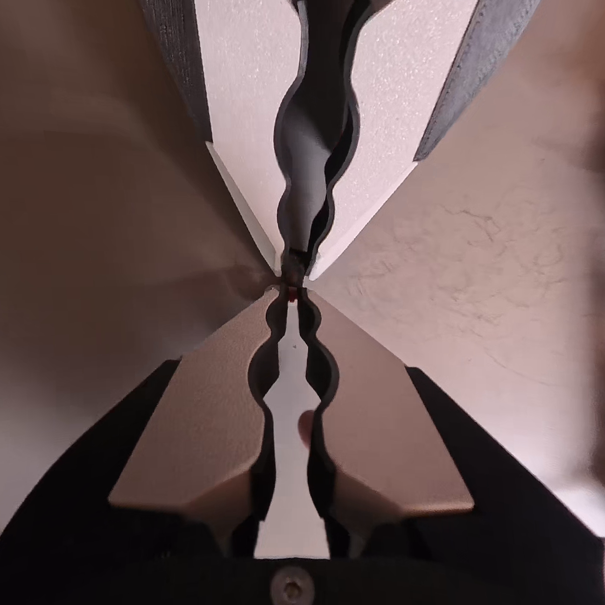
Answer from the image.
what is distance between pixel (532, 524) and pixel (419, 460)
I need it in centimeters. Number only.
1.9
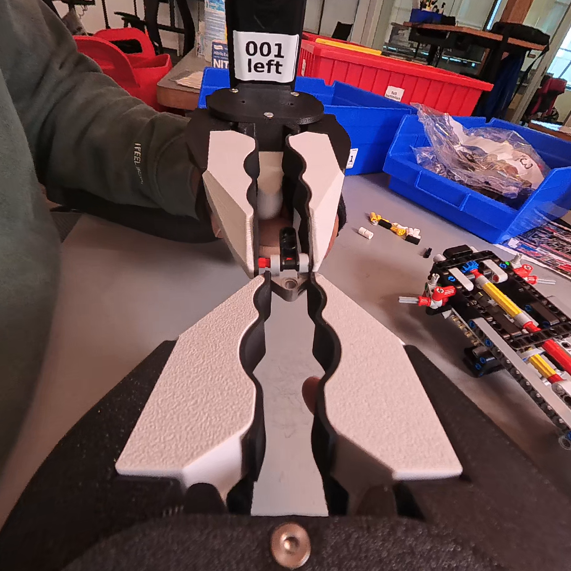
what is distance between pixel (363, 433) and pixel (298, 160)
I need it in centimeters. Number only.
15.2
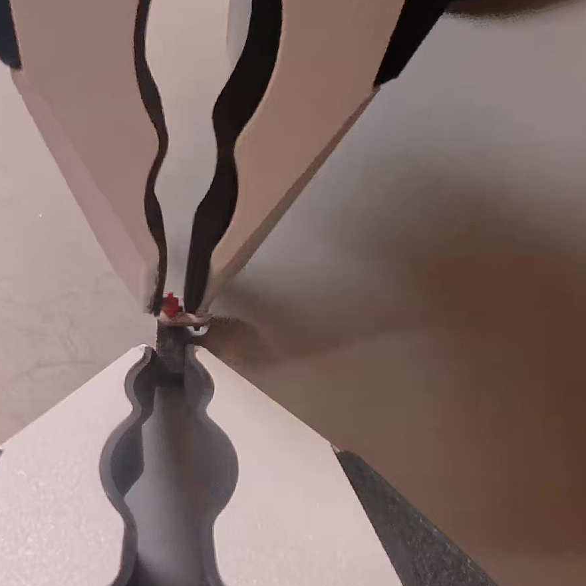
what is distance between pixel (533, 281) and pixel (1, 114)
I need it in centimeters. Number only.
18.1
